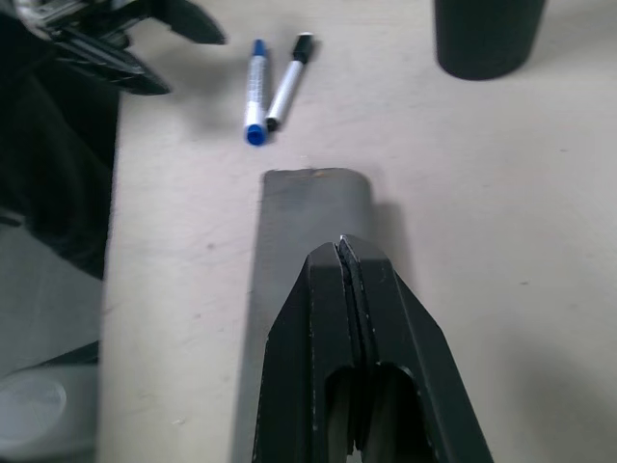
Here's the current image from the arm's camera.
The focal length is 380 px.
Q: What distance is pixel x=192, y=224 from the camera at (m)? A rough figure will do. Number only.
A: 0.21
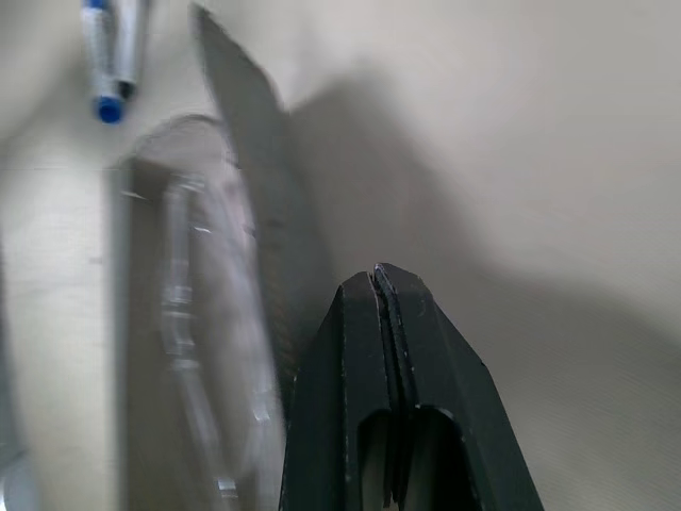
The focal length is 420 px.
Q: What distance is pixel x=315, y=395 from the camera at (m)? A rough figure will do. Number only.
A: 0.06
